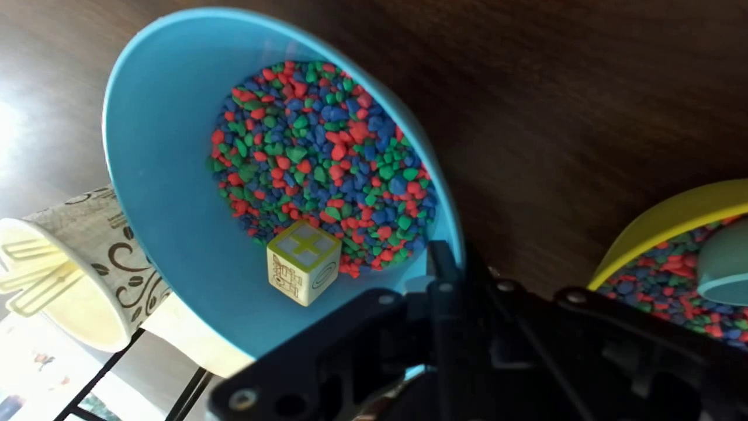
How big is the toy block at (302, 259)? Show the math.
Physical size ≈ 4.3 cm
Edge pixels: (281, 291), (322, 231)
Apparent size = √((322 − 281)² + (291 − 231)²) = 73 px
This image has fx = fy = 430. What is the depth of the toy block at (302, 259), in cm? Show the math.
Depth = focal length × physical size ÷ apparent size = 430 × 4.3 ÷ 73 = 25.3 cm
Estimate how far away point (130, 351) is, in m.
0.500
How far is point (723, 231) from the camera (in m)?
0.204
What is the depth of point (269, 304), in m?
0.253
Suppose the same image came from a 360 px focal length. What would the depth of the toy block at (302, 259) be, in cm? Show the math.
Depth = focal length × physical size ÷ apparent size = 360 × 4.3 ÷ 73 = 21.2 cm
